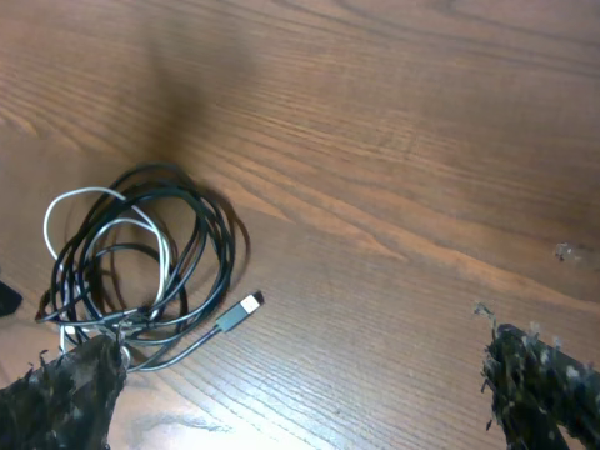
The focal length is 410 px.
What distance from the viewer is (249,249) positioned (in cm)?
36.8

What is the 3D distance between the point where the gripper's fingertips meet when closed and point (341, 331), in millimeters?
242

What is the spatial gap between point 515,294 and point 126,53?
47.8cm

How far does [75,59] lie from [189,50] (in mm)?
162

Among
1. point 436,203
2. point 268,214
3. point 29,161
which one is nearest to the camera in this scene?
point 436,203

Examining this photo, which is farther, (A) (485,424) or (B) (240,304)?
(B) (240,304)

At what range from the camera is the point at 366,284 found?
1.092 ft

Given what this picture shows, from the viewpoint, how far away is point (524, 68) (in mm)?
346

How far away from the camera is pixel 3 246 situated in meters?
0.447

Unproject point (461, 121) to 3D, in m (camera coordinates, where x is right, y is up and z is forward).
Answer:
(0.139, 0.088, 0.348)

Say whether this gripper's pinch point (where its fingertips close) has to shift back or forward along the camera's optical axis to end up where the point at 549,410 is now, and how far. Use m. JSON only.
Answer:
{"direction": "back", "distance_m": 0.021}

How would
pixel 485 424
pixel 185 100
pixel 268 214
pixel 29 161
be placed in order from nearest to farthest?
pixel 485 424, pixel 268 214, pixel 185 100, pixel 29 161

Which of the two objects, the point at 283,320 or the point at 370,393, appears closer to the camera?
the point at 370,393

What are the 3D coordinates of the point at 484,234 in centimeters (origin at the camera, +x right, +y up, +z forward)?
(14.5, -0.7, 32.0)

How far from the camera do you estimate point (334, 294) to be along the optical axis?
33.8 cm

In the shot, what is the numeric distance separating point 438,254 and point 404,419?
0.417 ft

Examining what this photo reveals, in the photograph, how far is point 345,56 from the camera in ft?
1.295

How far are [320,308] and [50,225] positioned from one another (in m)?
0.314

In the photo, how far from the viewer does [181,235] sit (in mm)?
391

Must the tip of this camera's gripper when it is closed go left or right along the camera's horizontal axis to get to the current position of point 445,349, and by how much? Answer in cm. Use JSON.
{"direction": "right", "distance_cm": 11.1}

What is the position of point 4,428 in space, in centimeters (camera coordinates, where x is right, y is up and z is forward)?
(-5.0, -3.4, 6.7)

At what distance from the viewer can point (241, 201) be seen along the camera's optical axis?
38.3cm

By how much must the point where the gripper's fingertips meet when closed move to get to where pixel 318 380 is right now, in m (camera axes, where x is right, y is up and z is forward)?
(0.016, -0.090, 0.228)

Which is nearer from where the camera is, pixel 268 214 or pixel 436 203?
pixel 436 203

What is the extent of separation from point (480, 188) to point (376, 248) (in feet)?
0.316

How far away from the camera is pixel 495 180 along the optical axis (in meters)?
0.328

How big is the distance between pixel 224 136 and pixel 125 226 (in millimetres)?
136
